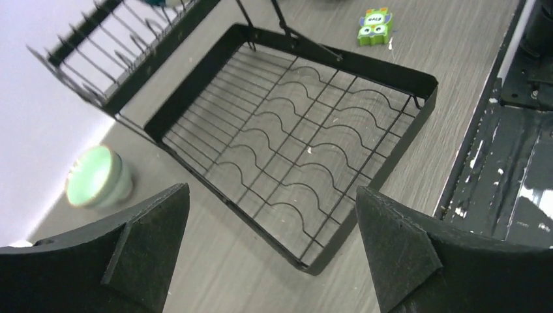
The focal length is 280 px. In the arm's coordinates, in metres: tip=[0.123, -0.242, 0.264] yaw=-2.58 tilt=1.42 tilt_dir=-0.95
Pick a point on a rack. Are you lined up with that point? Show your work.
Rack: at (289, 122)
Where the gripper would land if lowered vertically: (346, 269)
Offset right in the image ≈ -0.058 m
Offset up in the image ≈ 0.225 m
Image right, in the arm's axes = (cos(yaw), sin(yaw)) = (cos(-2.58), sin(-2.58)) = (-0.846, -0.533)
Image up, in the arm's axes = (-sin(yaw), cos(yaw)) = (0.533, -0.846)
Move = offset right × image right + offset up × image up = -0.058 × (-0.846, -0.533) + 0.225 × (0.533, -0.846) = (0.169, -0.159) m
Goal = tip + move = (0.123, -0.242) + (0.169, -0.159) = (0.292, -0.401) m
Length of the move = √(0.169² + (-0.159)²) = 0.232 m
Lined up (within 0.02 m)? 0.232 ≥ 0.02, so no
